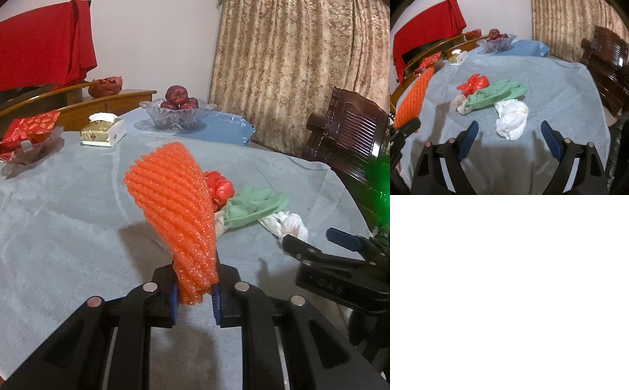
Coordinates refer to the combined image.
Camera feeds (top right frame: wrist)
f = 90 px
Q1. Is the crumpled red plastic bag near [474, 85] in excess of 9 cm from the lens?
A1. yes

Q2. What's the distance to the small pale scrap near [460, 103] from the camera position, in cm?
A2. The estimated depth of the small pale scrap near [460, 103] from the camera is 17.1 cm.

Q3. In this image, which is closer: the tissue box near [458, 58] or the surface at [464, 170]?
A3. Of the tissue box near [458, 58] and the surface at [464, 170], nearest the camera position is the surface at [464, 170].

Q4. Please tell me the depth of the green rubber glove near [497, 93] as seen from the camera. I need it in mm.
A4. The distance between the lens and the green rubber glove near [497, 93] is 162 mm.

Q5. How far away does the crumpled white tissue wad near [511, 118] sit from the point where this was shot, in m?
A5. The z-distance from the camera to the crumpled white tissue wad near [511, 118] is 0.122 m.

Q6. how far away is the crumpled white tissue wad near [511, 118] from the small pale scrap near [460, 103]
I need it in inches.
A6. A straight line from the small pale scrap near [460, 103] to the crumpled white tissue wad near [511, 118] would be 4.6 in long.

